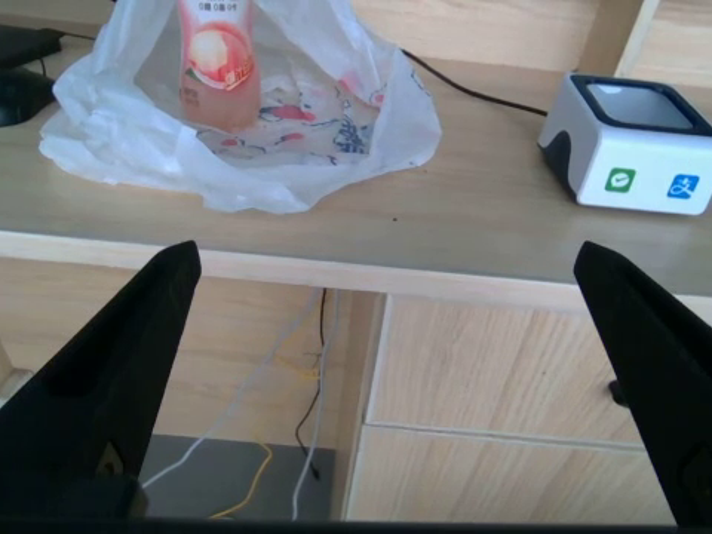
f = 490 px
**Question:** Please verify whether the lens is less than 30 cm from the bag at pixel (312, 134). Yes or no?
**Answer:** no

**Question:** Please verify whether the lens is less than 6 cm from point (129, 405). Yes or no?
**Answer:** no

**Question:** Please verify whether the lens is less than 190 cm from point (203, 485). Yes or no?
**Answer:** yes

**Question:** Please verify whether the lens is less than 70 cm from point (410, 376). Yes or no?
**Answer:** yes

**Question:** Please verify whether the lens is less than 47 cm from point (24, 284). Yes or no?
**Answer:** no

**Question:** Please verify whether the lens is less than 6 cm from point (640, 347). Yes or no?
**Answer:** no

